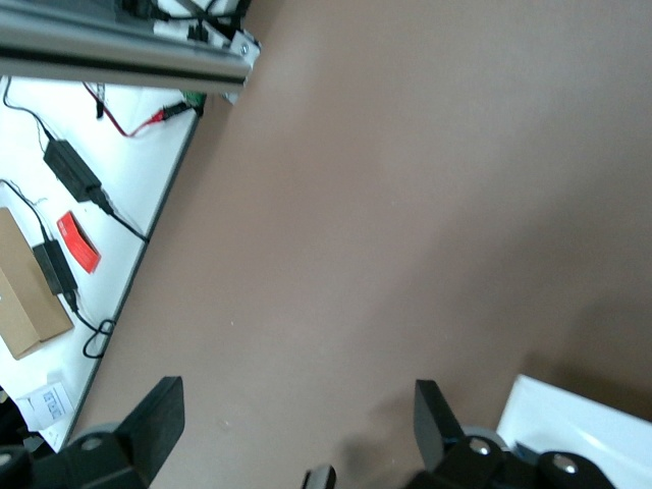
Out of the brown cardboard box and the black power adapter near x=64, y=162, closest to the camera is the black power adapter.
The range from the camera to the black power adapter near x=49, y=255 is 758mm.
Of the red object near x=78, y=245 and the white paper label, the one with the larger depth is the white paper label.
